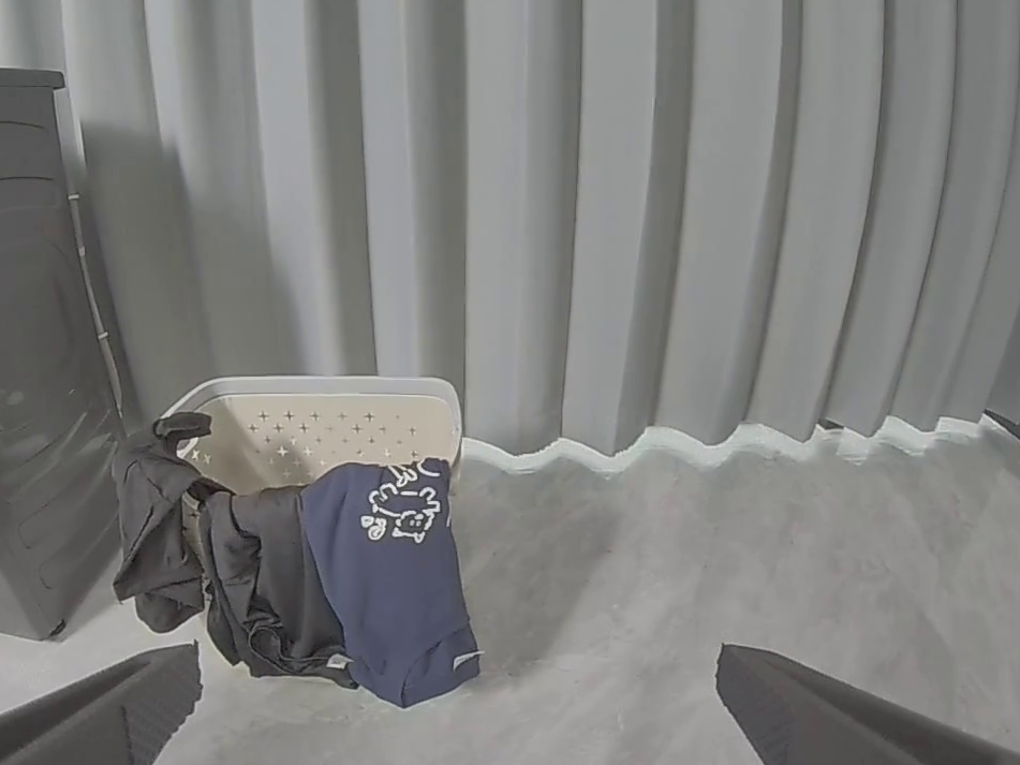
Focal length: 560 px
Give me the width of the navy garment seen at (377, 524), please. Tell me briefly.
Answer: That'd be about 13.6 cm.
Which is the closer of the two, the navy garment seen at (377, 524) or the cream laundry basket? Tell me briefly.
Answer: It's the navy garment.
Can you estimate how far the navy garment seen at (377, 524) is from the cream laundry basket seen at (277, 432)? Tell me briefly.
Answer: 35.0 cm or so.
